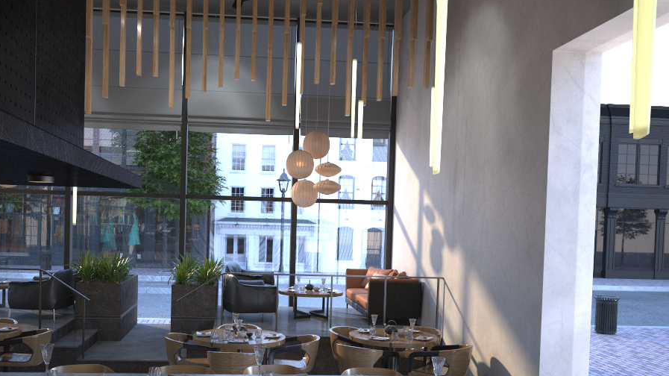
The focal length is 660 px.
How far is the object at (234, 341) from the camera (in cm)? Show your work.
Edges: (223, 341), (248, 341)
Real size ≈ 28.6 cm
Size in pixels = 248 − 223 = 25 px
Distance = focal length × real size / size in pixels = 660 × 28.6 / 25 = 755.0 cm
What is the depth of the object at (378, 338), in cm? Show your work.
Edges: (368, 338), (390, 338)
Real size ≈ 25.4 cm
Size in pixels = 390 − 368 = 22 px
Distance = focal length × real size / size in pixels = 660 × 25.4 / 22 = 762.0 cm
